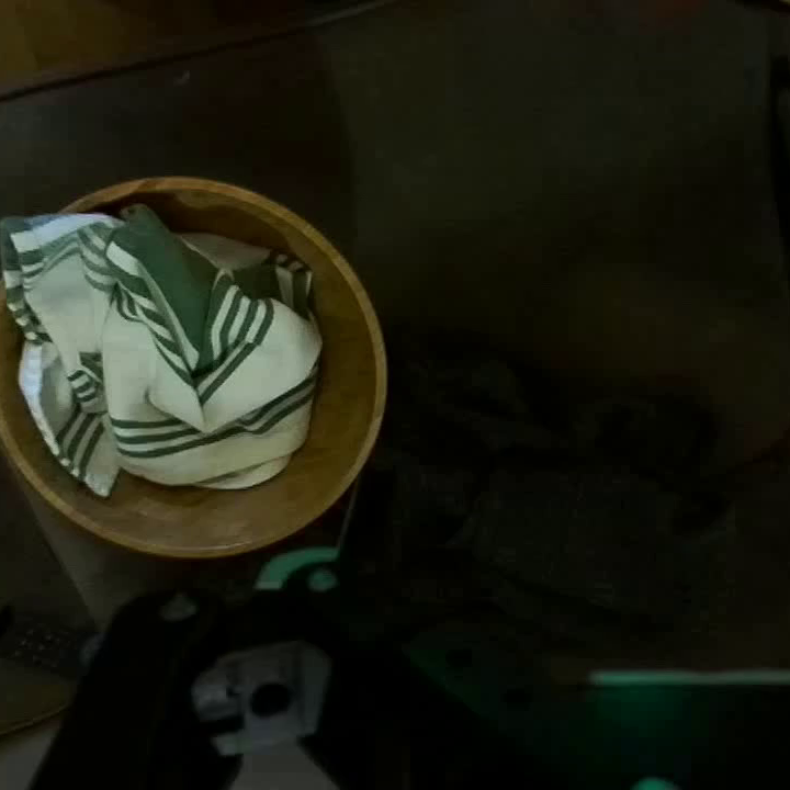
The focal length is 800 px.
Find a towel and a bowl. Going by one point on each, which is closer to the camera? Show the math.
Towel: at (162, 316), depth: about 58.0 cm
Bowl: at (172, 522), depth: about 66.0 cm
Comparison: 58.0 < 66.0
Closer to the camera: towel
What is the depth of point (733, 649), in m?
0.826
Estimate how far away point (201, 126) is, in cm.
66.4
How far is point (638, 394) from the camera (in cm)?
78.0
